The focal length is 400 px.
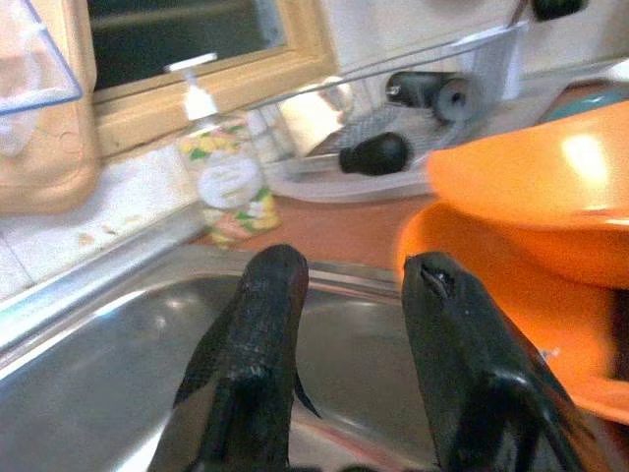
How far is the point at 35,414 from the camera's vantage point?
310mm

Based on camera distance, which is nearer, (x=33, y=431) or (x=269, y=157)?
(x=33, y=431)

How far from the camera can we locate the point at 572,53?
64.7 cm

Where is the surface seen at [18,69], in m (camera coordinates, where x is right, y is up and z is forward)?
(-0.257, 0.144, 0.337)

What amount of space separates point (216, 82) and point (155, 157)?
0.530ft

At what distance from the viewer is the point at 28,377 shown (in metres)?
0.309

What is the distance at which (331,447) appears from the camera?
1.114 feet

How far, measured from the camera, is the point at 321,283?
11.58 inches

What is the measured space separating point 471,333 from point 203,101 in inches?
14.91

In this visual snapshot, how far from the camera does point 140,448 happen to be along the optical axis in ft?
1.192

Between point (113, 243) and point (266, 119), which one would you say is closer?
point (113, 243)

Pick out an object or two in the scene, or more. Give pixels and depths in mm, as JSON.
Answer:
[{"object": "soap bottle", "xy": [224, 176], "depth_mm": 394}]

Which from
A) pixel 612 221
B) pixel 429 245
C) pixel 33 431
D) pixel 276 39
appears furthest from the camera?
pixel 276 39

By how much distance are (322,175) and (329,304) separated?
0.223m

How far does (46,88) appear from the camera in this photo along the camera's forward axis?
1.146ft

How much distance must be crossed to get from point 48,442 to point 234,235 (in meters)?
0.232

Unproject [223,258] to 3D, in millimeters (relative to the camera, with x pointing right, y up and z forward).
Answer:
(-91, -20, 384)

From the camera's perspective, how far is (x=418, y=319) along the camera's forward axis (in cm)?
8.7
